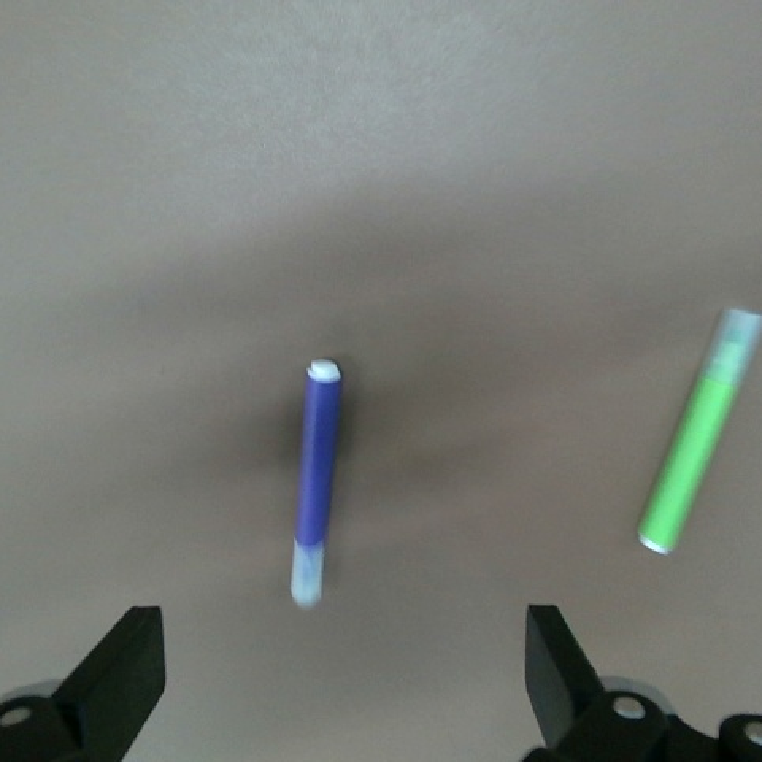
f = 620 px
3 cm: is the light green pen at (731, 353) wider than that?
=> nope
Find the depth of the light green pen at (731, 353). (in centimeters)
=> ~29.2 cm
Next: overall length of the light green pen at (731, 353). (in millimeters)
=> ~130 mm
